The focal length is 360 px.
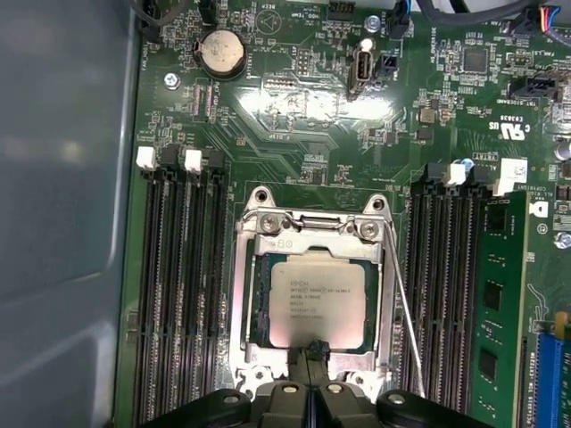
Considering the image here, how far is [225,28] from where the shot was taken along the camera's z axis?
0.561ft

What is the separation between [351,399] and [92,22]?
0.522 ft

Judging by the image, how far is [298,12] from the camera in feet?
0.564

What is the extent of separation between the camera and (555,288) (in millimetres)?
172

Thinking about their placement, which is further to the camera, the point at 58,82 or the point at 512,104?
the point at 512,104

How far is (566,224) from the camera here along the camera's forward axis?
0.173 m

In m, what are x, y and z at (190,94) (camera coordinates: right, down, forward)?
(-0.045, -0.060, 0.170)

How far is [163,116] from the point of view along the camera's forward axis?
0.556 ft

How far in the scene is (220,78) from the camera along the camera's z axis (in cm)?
16.9

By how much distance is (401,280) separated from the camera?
16.6 cm

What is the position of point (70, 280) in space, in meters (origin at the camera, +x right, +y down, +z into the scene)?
(-0.079, 0.023, 0.129)

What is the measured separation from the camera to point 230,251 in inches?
6.59

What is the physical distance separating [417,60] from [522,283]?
113mm

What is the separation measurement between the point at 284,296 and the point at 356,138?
8.3cm

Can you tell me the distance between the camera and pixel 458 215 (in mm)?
168

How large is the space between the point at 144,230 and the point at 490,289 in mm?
159

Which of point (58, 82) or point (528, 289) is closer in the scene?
point (58, 82)

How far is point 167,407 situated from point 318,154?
0.139 meters

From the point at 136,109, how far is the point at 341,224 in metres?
0.113

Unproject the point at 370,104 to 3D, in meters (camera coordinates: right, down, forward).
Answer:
(0.042, -0.056, 0.172)
